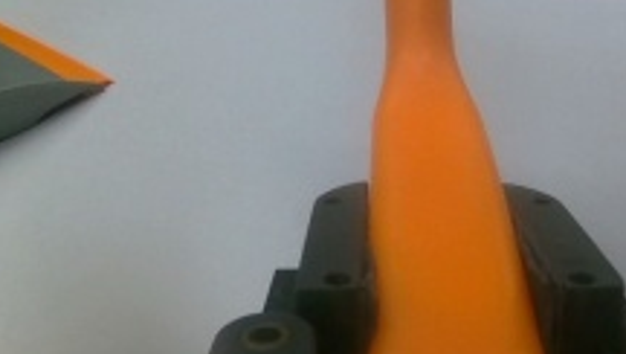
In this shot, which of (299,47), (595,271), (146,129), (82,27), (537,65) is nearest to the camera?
(595,271)

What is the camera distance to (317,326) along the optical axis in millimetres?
78

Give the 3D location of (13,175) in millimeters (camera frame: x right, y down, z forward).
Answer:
(-121, 0, 270)

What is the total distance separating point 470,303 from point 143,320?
0.13 metres

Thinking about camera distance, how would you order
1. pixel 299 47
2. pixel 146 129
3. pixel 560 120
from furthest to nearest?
pixel 299 47 → pixel 146 129 → pixel 560 120

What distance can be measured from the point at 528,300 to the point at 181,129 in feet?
0.68

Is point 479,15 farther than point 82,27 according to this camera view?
No

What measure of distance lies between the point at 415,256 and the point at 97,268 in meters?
0.15

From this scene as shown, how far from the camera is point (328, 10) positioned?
320 millimetres

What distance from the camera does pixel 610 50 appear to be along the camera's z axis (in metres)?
0.24

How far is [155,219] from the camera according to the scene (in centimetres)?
22.5

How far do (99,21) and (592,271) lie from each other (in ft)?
1.15

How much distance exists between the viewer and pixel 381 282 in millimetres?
87

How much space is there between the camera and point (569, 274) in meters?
0.08

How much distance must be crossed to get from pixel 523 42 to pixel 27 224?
20.6 cm

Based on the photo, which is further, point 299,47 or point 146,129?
point 299,47

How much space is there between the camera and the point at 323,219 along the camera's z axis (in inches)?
3.87

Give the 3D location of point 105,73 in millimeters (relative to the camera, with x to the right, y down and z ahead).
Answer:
(-100, -50, 322)

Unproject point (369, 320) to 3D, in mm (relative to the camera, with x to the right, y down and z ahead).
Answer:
(7, 19, 81)

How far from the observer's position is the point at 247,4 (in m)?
0.35

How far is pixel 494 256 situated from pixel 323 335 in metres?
0.03

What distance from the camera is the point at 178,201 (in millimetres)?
230

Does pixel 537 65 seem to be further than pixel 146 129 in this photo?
No
